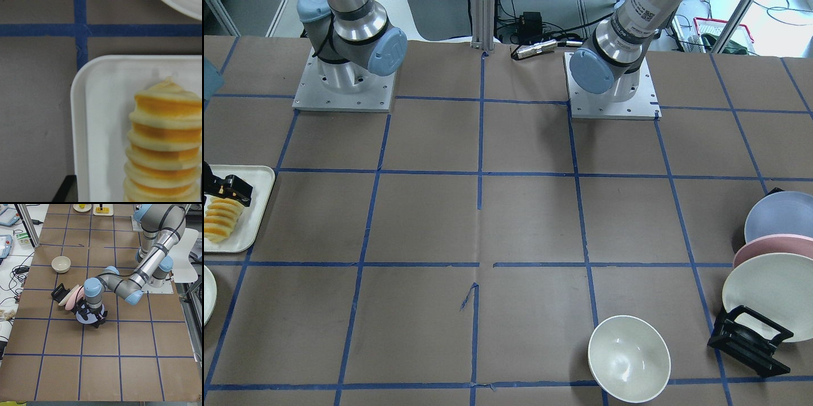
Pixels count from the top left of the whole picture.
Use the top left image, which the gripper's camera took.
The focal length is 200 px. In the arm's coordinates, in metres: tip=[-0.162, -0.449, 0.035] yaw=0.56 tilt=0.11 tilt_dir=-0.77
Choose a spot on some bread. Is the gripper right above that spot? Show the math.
Bread: at (166, 148)
Going straight down, the gripper lands at: (137, 176)
Offset right in the image ≈ 0.020 m
Offset up in the image ≈ 0.026 m
Image right, in the arm's axes = (cos(yaw), sin(yaw)) = (cos(0.56), sin(0.56)) = (0.847, 0.531)
Image up, in the arm's axes = (-sin(yaw), cos(yaw)) = (-0.531, 0.847)
Move = offset right · image right + offset up · image up = 0.020 · (0.847, 0.531) + 0.026 · (-0.531, 0.847) = (0.003, 0.033) m
New position = tip + move = (-0.162, -0.449) + (0.003, 0.033) = (-0.159, -0.416) m
Distance to move = √(0.003² + 0.033²) = 0.033 m
Lined up (within 0.02 m)? 0.033 ≥ 0.02, so no
